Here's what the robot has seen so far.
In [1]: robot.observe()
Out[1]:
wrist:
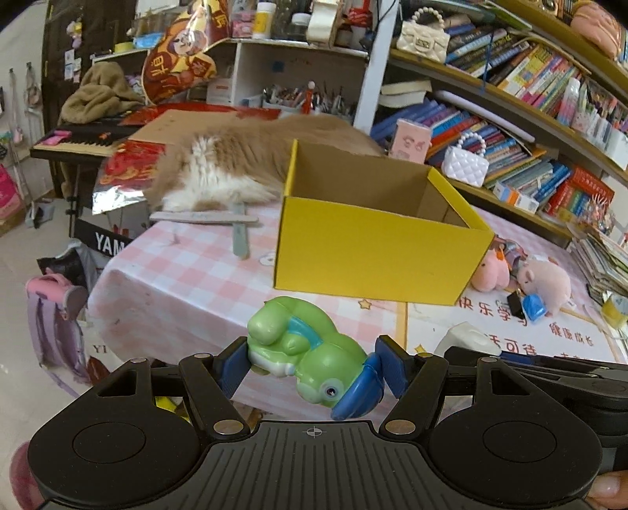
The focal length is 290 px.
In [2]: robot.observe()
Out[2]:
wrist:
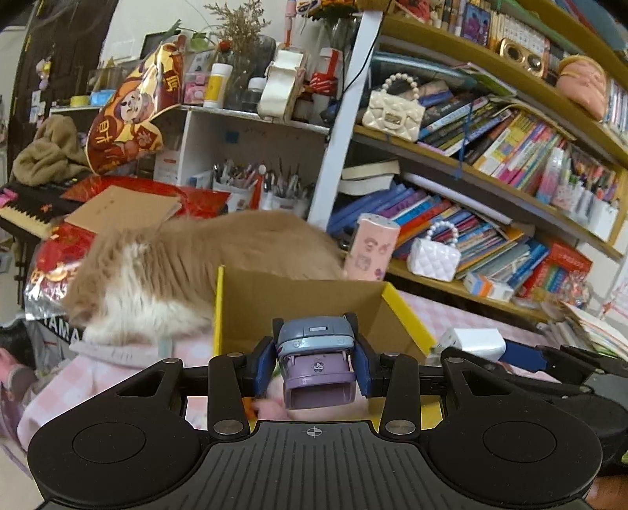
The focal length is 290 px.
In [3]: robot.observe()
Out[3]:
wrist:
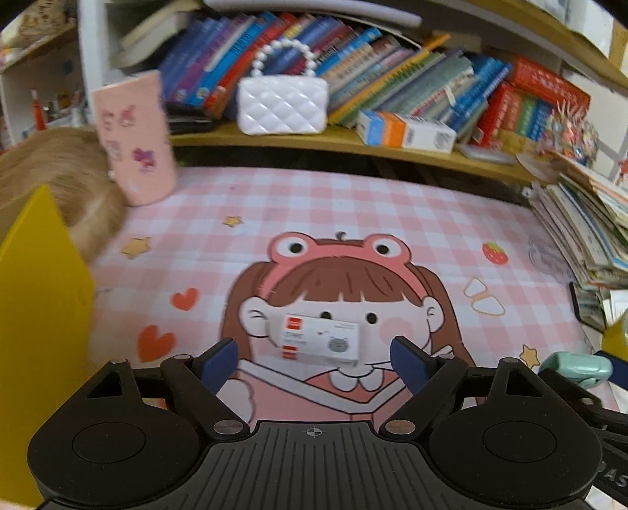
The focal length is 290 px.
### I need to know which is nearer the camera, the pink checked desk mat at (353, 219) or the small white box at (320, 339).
The small white box is nearer the lens.

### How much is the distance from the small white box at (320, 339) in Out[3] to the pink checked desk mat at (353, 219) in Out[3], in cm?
I get 16.3 cm.

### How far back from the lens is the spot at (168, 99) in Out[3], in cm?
The spot at (168, 99) in Out[3] sits about 38.1 cm away.

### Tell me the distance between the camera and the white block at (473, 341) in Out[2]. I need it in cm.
That's 17.6 cm.

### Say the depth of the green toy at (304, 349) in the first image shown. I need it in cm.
12.8 cm, roughly.

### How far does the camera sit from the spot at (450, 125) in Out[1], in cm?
I'd say 65.7 cm.

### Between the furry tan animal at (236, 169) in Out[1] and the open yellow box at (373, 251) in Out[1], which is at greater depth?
I think the furry tan animal.

